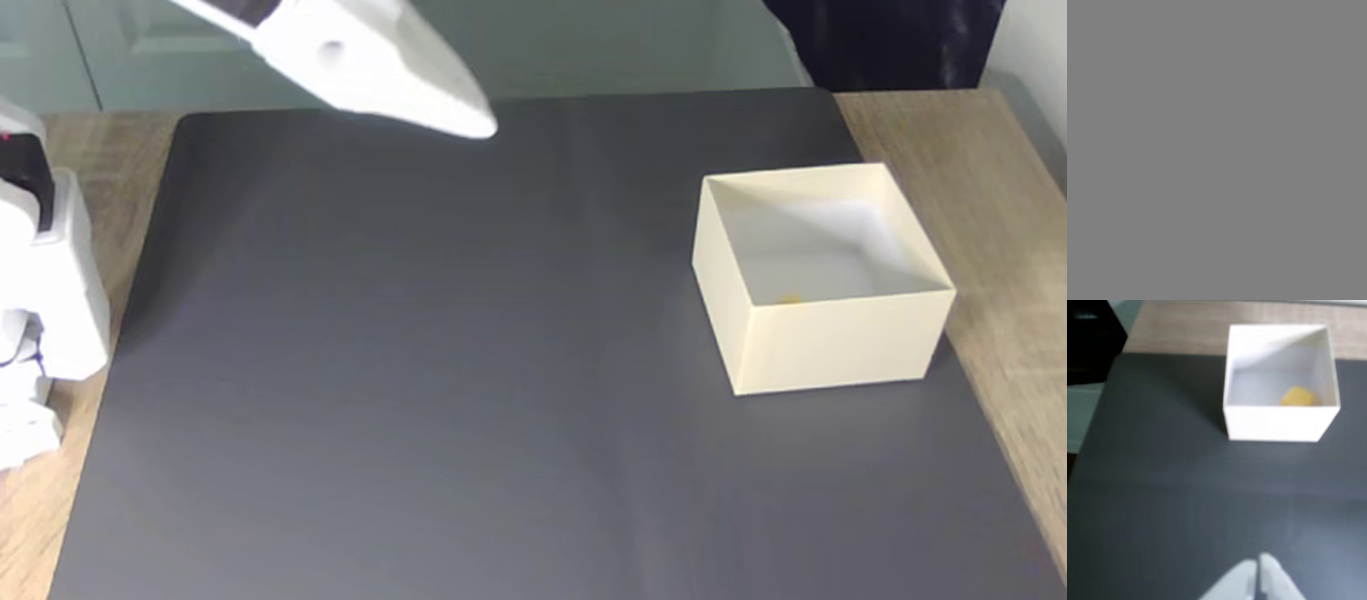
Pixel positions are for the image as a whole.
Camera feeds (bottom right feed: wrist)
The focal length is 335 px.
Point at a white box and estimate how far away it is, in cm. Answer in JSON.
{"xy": [1279, 422], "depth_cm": 50.7}
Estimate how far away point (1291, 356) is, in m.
0.617
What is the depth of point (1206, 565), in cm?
47.5
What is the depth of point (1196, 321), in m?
0.726
